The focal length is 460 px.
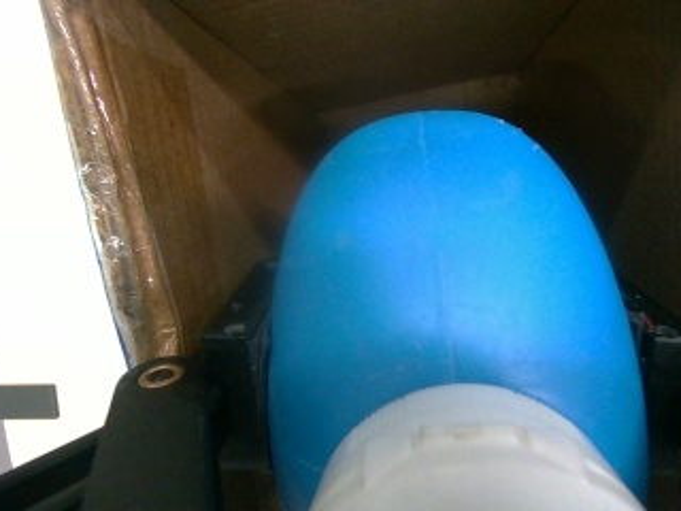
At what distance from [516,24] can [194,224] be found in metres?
0.114

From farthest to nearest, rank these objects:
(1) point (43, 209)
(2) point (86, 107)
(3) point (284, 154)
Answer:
(1) point (43, 209) > (3) point (284, 154) > (2) point (86, 107)

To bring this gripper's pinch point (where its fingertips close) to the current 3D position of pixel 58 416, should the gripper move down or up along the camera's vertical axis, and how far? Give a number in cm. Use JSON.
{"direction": "down", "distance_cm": 8.9}

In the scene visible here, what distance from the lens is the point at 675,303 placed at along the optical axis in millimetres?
77

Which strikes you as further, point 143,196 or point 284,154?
point 284,154

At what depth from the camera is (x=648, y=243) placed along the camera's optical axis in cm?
9.2

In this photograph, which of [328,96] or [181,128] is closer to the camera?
[181,128]

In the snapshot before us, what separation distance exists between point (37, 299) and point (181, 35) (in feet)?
0.819

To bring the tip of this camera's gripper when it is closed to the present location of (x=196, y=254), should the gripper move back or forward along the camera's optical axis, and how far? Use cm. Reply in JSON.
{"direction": "back", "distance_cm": 2.8}

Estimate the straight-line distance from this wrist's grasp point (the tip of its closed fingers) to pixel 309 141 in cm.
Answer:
8.4

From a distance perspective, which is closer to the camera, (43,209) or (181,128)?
(181,128)

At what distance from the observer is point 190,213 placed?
0.085 metres

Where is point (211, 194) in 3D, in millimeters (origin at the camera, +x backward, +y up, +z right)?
(-93, 12, -25)

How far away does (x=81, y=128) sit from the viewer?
6.5cm

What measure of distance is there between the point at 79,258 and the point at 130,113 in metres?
0.232

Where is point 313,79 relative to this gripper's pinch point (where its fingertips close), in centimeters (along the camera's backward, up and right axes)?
(-3.8, 6.4, -2.9)

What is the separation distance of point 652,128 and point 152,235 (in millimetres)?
98

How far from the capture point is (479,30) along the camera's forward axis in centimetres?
13.6

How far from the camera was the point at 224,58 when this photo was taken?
0.354ft

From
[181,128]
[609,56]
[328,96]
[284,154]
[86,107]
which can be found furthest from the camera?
[328,96]

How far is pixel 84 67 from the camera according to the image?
0.065m

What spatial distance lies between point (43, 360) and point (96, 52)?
0.277m

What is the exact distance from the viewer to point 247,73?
0.121 meters

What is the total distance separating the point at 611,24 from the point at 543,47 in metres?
0.054

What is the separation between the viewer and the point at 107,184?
0.220ft

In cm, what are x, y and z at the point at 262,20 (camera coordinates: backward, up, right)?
(-10.1, 5.0, -1.6)

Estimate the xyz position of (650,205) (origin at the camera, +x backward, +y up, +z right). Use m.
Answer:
(-0.094, 0.011, 0.067)
